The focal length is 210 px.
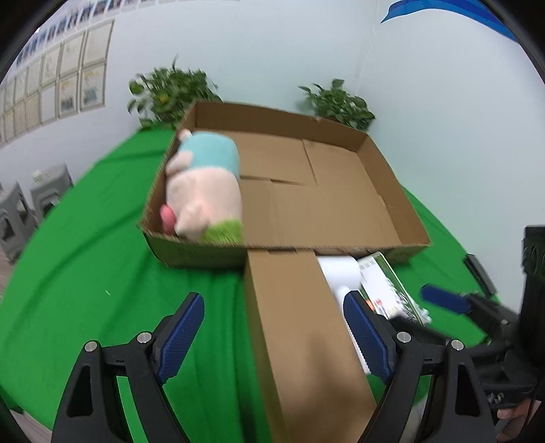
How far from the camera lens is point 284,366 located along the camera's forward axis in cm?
14.7

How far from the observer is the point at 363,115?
37.03 inches

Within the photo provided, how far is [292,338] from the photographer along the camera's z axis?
6.59 inches

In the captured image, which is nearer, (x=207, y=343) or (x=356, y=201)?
(x=207, y=343)

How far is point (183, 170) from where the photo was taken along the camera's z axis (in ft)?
0.815

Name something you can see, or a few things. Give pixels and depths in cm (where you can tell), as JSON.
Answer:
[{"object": "shallow open cardboard box", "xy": [335, 193], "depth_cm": 41.6}, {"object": "white hair dryer", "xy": [341, 273], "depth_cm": 24.9}, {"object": "long brown carton", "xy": [300, 334], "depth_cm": 17.2}, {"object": "green-and-white flat box", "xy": [388, 290], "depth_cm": 24.0}, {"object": "green cloth", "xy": [85, 256]}]

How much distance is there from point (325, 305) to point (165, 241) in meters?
0.184

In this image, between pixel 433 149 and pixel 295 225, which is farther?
pixel 433 149

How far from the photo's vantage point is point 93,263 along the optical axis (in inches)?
8.95

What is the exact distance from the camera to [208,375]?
6.75 inches

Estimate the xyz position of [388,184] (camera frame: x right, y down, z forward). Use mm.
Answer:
(273, -119, 423)

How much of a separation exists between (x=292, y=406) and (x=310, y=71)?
1.442m

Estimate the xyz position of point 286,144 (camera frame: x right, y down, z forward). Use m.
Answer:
(0.036, -0.222, 0.474)

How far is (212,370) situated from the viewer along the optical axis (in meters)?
0.177

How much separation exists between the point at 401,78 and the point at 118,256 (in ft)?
4.191

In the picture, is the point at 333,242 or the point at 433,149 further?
the point at 433,149

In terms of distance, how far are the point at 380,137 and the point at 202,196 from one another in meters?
1.065

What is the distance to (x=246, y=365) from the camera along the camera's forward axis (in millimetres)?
190
